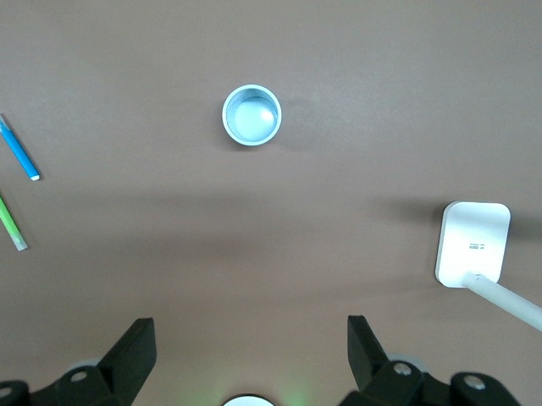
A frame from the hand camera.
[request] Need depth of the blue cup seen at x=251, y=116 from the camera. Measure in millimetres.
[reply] 576 millimetres
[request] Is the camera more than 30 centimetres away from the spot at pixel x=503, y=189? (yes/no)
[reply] Yes
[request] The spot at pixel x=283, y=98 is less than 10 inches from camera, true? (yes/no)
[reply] No
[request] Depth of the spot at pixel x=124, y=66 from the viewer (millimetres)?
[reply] 572 millimetres
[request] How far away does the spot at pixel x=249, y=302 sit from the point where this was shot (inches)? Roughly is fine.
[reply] 26 inches
